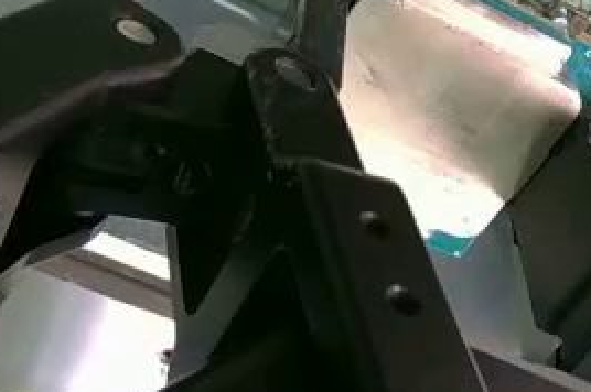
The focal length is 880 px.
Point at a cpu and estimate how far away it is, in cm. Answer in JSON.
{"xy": [455, 104], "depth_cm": 14.9}
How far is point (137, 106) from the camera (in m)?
0.099
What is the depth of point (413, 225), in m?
0.089
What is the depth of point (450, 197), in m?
0.152
